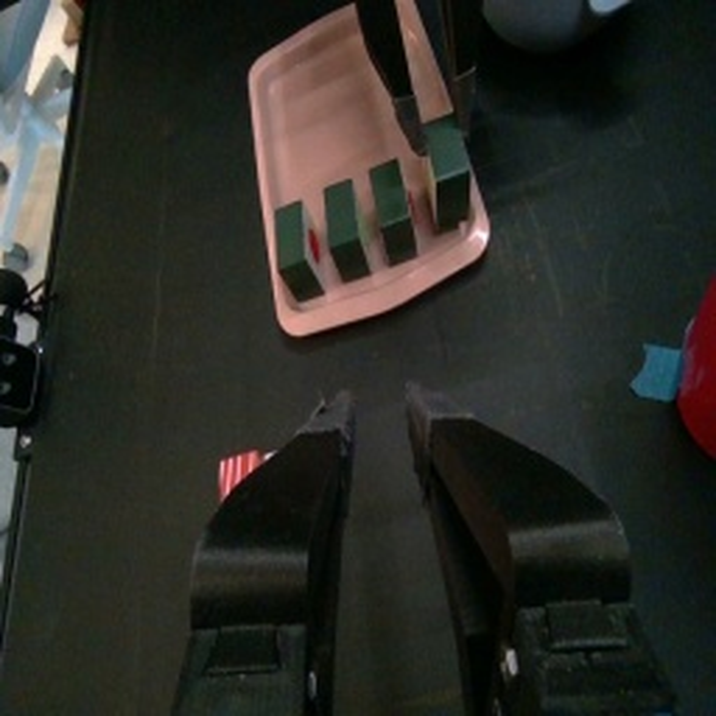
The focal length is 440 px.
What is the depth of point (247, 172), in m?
0.365
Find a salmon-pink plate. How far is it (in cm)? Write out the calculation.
Position in the image: (323, 116)
Edges: (262, 56), (405, 300)
Size in the image = sqrt((405 - 262)**2 + (300 - 56)**2) = 283 px
Physical size ~ 22.5 cm
Distance from the camera = focal length * physical size / size in the image = 440 * 22.5 / 283 = 35.0 cm
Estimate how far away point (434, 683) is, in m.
0.225
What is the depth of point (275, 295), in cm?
31.0
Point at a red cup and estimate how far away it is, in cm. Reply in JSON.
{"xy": [697, 392], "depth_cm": 20.5}
